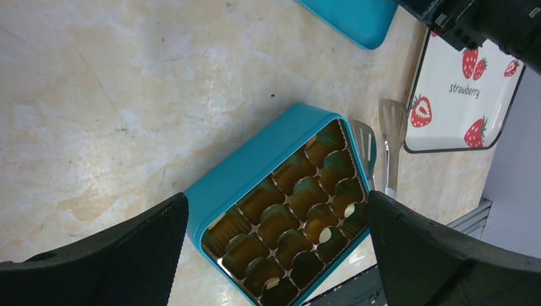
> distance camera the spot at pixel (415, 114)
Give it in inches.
Approx. 17.9 in.
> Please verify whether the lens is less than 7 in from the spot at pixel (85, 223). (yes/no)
No.
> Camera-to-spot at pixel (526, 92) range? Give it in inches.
Approx. 25.5 in.
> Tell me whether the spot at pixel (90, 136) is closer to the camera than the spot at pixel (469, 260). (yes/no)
No.
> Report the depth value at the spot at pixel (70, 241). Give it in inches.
Approx. 9.9 in.
